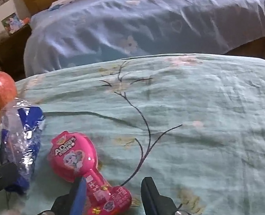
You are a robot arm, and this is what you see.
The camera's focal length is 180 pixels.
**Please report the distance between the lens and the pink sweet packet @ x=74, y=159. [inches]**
5.6 in

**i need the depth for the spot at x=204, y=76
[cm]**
20.5 cm

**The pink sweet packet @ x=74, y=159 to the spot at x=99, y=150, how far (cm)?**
2.8 cm

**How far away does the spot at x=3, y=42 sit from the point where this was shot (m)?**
1.536 m

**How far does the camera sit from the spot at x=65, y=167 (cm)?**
13.9 cm

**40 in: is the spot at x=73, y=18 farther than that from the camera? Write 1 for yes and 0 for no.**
0

